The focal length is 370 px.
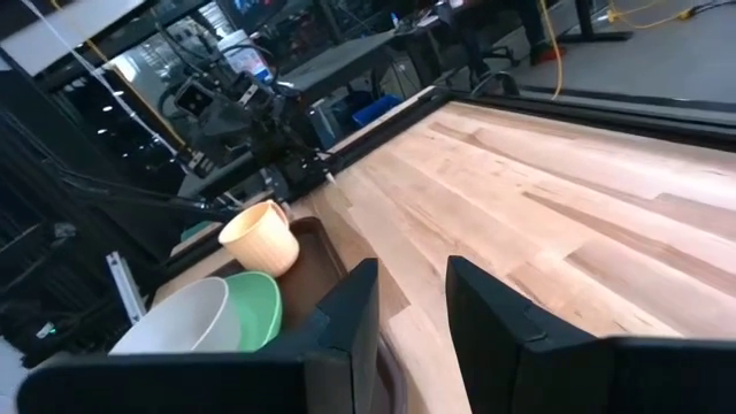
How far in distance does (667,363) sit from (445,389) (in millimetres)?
287

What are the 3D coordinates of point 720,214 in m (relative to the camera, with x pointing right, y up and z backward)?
(0.279, -0.004, -0.299)

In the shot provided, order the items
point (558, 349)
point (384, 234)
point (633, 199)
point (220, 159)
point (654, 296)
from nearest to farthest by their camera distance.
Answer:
1. point (558, 349)
2. point (654, 296)
3. point (633, 199)
4. point (384, 234)
5. point (220, 159)

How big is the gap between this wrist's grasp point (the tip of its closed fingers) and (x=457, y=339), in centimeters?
2.5

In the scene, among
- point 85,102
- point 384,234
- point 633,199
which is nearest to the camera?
point 633,199

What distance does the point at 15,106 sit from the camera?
75.02 inches

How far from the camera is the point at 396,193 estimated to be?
0.592 metres

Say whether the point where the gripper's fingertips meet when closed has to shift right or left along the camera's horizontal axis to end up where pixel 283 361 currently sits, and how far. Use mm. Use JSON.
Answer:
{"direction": "left", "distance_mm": 19}

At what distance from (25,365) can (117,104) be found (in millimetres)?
3097

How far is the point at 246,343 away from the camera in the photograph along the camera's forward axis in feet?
1.464

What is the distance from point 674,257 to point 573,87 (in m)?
2.417

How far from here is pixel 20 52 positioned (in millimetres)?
2536

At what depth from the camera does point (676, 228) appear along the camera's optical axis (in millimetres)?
308

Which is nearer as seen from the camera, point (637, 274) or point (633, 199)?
point (637, 274)

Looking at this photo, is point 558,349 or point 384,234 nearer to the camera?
point 558,349

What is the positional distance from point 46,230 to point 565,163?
97.0 centimetres

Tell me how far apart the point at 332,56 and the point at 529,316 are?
52.88 inches

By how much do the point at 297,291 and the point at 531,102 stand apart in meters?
0.456

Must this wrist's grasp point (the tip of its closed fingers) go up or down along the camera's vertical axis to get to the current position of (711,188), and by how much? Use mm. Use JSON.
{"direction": "up", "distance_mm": 37}

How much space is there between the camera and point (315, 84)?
105.0 centimetres

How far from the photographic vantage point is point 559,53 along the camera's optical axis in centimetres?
290.0

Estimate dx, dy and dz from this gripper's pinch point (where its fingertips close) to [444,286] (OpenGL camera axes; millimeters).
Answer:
(61, -61, -272)

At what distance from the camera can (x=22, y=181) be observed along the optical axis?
607 millimetres

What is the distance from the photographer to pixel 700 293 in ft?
0.846

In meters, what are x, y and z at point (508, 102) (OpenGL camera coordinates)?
(0.229, 0.180, -0.633)

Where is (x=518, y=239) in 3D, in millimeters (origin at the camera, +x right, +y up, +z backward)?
(148, -32, -384)
